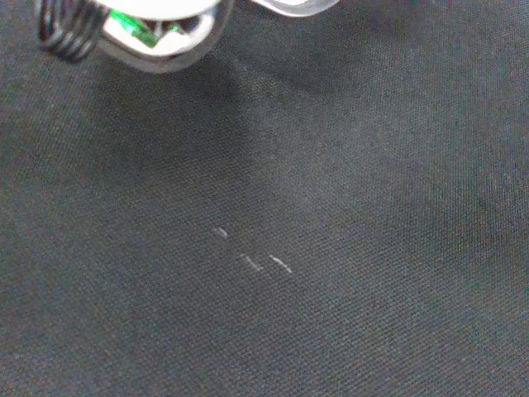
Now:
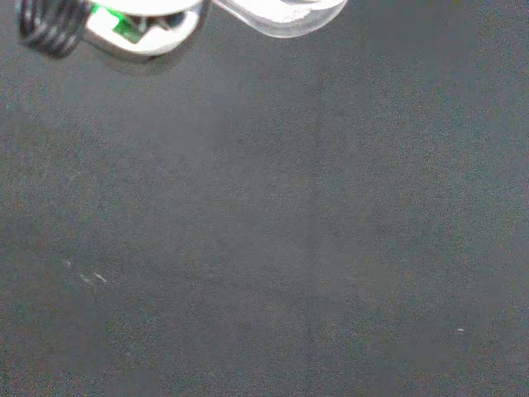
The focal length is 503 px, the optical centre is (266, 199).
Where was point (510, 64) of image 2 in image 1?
out of view
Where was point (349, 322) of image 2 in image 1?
out of view
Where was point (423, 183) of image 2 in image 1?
out of view
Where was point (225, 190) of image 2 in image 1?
[474, 122]
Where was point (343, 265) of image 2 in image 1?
out of view
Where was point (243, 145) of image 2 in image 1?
[495, 46]
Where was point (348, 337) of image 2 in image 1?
out of view
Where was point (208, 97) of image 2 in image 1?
out of view
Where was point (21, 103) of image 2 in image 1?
out of view
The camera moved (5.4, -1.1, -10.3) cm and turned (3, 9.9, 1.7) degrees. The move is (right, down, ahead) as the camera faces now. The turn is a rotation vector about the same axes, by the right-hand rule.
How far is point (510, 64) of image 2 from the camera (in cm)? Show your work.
In image 1: out of view, so can't triangulate
Depth by eye ≈ 40.3 cm
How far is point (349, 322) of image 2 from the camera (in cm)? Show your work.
In image 1: out of view, so can't triangulate
Depth by eye ≈ 25.0 cm
